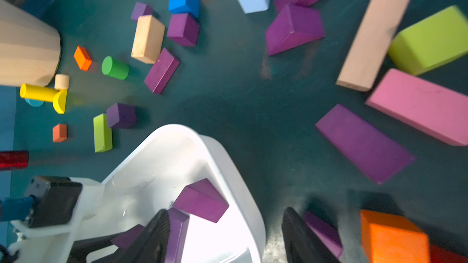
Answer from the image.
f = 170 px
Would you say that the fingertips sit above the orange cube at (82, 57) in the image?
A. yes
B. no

B.

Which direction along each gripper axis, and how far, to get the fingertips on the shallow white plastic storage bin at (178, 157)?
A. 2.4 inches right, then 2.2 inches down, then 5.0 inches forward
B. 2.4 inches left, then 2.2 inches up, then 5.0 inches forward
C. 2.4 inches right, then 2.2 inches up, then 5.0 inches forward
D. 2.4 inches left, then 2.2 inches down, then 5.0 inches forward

D.

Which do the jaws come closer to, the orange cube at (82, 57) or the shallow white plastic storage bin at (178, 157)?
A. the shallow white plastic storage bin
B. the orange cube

A.

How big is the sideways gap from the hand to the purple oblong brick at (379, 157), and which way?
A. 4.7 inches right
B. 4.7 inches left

A.

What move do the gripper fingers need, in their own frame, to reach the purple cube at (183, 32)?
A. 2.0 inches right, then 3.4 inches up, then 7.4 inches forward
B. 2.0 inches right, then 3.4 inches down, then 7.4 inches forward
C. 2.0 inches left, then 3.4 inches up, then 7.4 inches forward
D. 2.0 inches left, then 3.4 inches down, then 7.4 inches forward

C.

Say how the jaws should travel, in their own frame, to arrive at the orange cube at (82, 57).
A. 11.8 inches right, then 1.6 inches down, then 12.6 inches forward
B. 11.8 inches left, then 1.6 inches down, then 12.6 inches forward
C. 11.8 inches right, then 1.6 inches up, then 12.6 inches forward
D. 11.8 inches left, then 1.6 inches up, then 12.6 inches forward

D.

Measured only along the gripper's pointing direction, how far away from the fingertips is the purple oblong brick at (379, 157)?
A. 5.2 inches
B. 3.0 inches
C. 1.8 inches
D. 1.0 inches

C.

